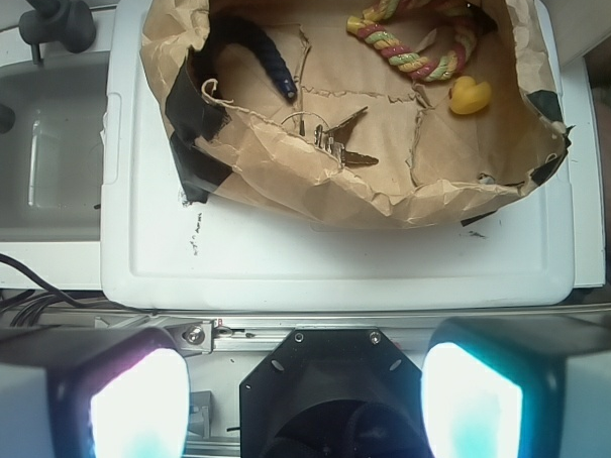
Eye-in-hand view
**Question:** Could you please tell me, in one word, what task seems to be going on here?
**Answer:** Picking

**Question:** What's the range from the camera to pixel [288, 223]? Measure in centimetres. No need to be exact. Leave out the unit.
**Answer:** 29

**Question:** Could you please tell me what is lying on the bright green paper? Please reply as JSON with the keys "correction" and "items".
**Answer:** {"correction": "The paper is brown, not bright green.", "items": ["multicoloured twisted rope", "dark blue curved object", "small yellow object", "metal pieces with a thin ring"]}

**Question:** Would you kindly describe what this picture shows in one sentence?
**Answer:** A gripper camera looks down on a white surface beside a grey sink, where crumpled brown paper holds a few small items, including a colourful twisted rope, a dark blue curved object and a small yellow object.

